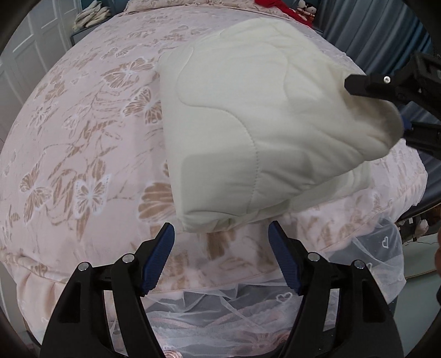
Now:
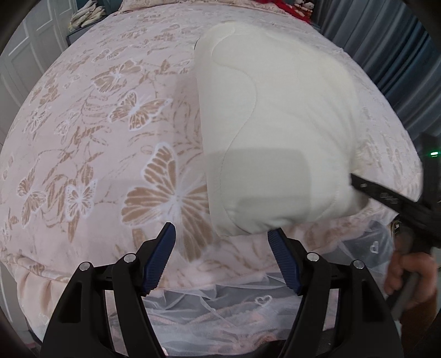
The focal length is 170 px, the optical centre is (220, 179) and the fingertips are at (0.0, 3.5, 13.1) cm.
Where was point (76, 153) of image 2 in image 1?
[86, 147]
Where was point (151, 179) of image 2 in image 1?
[171, 175]
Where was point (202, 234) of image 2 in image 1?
[225, 230]
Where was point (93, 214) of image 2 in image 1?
[105, 210]
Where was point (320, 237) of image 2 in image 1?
[336, 233]
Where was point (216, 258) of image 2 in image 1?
[239, 256]
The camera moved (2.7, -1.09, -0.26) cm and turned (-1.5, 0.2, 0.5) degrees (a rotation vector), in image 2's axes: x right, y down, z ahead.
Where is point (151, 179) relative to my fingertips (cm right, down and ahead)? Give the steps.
Match in image 1: (171, 175)
Lens distortion: too large to triangulate
Depth by eye ≈ 20.9 cm
Right of the camera ≈ -8.9 cm
Down from the camera ≈ 0.1 cm
From the fingertips = (right, down, depth) - fingertips = (-8.9, 0.1, 20.9) - (0.0, 3.5, 13.1) = (-8.9, -3.4, 7.8) cm
Would the fingertips close on that exact spot? no
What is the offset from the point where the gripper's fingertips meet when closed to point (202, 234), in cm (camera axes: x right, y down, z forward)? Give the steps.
Match in image 1: (225, 230)
Lens distortion: small
Corrected for the turn = (225, 230) rotated by (1.5, -0.2, -0.5) degrees = (225, 225)
Disparity in x = 225 - 202 = 23 px
Pixels from centre = 225 - 220 = 5 px
Depth = (focal length × move right - pixels from centre × move ahead) / disparity = (170 × 2.7 - 5 × (-0.26)) / 23 = (459 - (-1.3)) / 23 = 460.3 / 23 = 20.0 cm
Right of the camera ≈ -2.2 cm
Down from the camera ≈ 6.8 cm
From the fingertips = (right, down, depth) - fingertips = (-2.2, 6.8, 20.0) - (0.0, 3.5, 13.1) = (-2.2, 3.3, 6.9) cm
Would the fingertips close on that exact spot? no
